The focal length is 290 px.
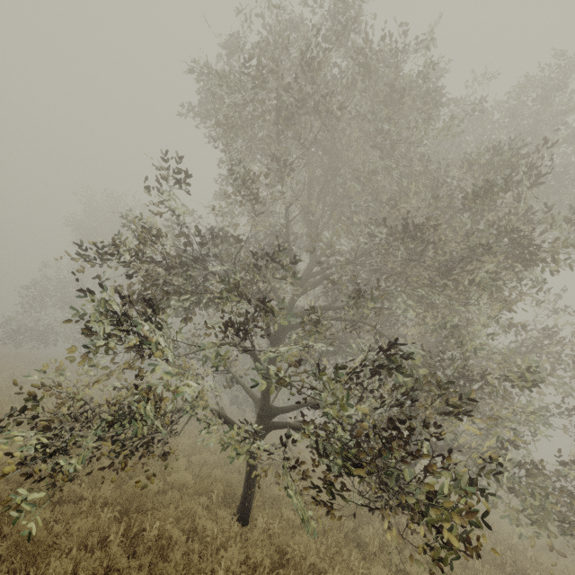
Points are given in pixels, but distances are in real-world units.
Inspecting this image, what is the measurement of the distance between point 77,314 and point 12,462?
1.99m

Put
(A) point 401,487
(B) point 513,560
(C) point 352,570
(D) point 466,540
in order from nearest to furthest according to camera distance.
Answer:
(D) point 466,540
(A) point 401,487
(C) point 352,570
(B) point 513,560

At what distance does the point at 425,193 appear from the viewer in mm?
7941

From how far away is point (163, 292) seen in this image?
547 centimetres

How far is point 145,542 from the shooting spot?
534 centimetres

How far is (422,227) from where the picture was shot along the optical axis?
19.9 ft

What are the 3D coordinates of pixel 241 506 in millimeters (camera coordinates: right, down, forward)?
(-1164, 5505, 7234)

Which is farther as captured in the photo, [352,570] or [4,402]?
[4,402]

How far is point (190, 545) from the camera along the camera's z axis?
5.74m

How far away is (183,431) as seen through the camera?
14.7 metres

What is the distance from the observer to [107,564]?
425 cm

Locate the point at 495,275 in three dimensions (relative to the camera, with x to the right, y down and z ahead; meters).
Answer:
(4.32, -0.25, 5.97)

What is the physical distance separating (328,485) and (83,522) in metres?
4.79

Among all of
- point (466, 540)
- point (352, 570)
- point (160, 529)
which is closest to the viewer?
point (466, 540)

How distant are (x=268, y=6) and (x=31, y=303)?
83.9 ft

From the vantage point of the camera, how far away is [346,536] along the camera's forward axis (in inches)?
310

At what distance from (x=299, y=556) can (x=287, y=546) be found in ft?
1.32

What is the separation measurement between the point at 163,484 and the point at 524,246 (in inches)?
430

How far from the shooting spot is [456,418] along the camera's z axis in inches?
170

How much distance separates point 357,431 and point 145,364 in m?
28.8

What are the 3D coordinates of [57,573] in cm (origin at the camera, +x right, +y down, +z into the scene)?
(-330, 411, 413)

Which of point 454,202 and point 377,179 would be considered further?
point 377,179

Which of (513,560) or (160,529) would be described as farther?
(513,560)
